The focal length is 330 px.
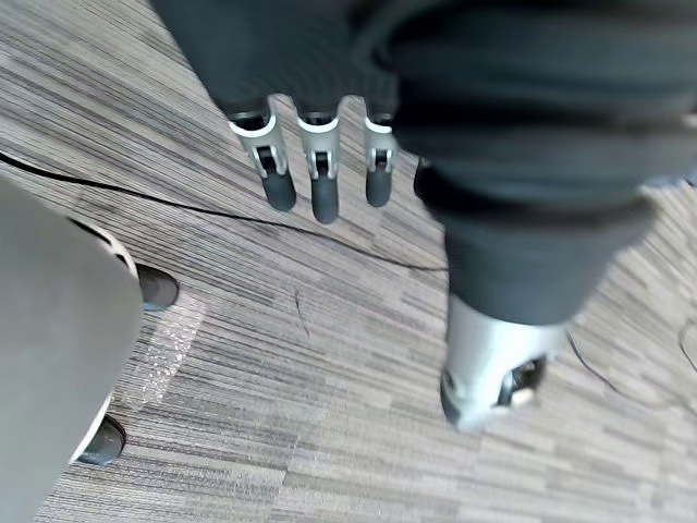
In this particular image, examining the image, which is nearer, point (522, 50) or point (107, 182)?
point (522, 50)

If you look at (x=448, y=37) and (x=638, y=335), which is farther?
(x=638, y=335)

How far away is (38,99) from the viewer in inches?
18.12

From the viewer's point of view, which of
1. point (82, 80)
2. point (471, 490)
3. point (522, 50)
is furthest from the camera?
point (471, 490)

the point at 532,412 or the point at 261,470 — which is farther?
the point at 532,412

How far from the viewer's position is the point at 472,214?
97 mm

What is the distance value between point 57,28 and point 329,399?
29.08 inches

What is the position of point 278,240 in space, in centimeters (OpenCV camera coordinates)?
(-14.8, -5.7, 61.6)

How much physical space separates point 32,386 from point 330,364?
0.537 metres

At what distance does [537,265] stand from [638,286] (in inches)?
57.05

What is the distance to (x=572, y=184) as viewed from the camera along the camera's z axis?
8.2 cm

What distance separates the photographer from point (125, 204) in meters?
0.511

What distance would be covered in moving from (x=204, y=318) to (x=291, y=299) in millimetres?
152

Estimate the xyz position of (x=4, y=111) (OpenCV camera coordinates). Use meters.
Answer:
(-0.480, -0.216, 0.443)

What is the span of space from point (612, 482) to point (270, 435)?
3.910ft

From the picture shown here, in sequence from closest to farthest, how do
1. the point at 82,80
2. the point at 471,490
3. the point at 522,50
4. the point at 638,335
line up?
1. the point at 522,50
2. the point at 82,80
3. the point at 471,490
4. the point at 638,335

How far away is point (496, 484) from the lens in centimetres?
86.1

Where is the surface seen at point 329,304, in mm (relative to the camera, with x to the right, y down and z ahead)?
(-57, 68, 662)

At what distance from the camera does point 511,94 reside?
70mm

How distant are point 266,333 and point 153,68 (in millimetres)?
470

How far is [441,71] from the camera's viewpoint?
0.067 m

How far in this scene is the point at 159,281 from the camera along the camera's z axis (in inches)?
20.74

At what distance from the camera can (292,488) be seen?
625mm
